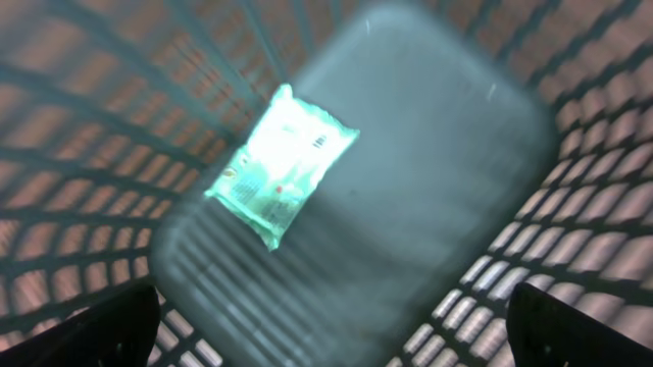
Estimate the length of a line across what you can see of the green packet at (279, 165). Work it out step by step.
Actual span ≈ 12.1 cm
Opposite edges: (241, 218), (321, 108)
Apparent span = √((321 − 241)² + (218 − 108)²) = 136 px
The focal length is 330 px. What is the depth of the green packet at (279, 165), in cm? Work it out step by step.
Depth = focal length × actual span / apparent span = 330 × 12.1 / 136 = 29.4 cm
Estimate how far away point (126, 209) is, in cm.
25.0
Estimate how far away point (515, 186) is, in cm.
29.2
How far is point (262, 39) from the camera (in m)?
0.238
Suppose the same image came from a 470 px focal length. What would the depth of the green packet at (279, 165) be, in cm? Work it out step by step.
Depth = focal length × actual span / apparent span = 470 × 12.1 / 136 = 41.8 cm
